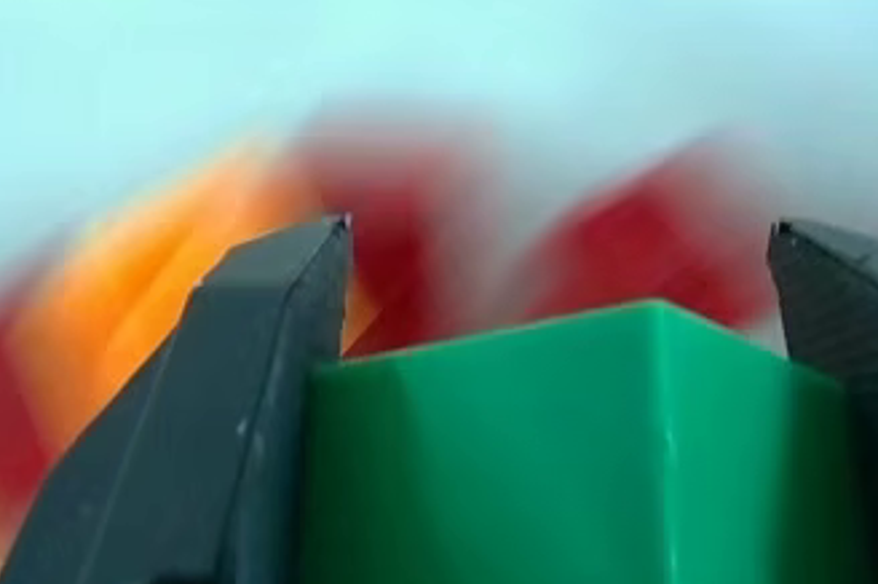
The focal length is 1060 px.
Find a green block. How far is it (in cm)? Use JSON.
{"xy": [619, 480], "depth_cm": 6.4}
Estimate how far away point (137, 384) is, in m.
0.07
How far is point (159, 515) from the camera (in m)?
0.06
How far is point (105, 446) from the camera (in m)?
0.07
